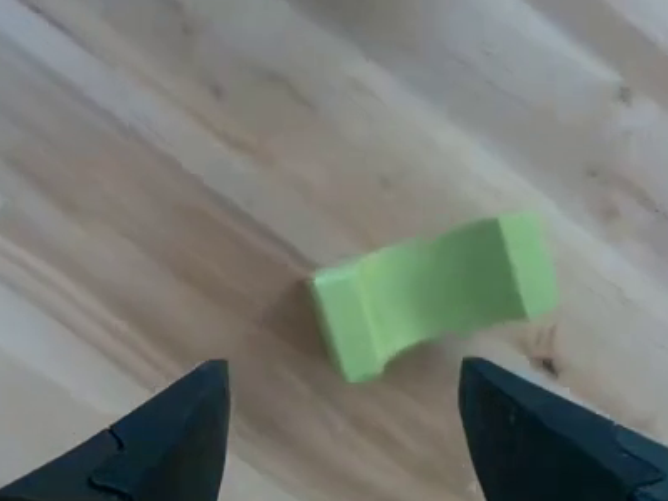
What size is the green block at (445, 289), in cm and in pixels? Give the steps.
True span ≈ 6.3 cm
Opposite edges: (326, 332), (546, 253)
Span in pixels = √((546 − 326)² + (332 − 253)²) = 234 px
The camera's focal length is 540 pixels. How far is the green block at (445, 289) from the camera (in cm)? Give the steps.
Depth = focal length × true span / span in pixels = 540 × 6.3 / 234 = 14.5 cm
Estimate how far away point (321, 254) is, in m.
0.17
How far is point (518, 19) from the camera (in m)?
0.17
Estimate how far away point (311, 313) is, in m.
0.17
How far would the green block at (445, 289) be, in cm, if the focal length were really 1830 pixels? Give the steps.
Depth = focal length × true span / span in pixels = 1830 × 6.3 / 234 = 49.3 cm
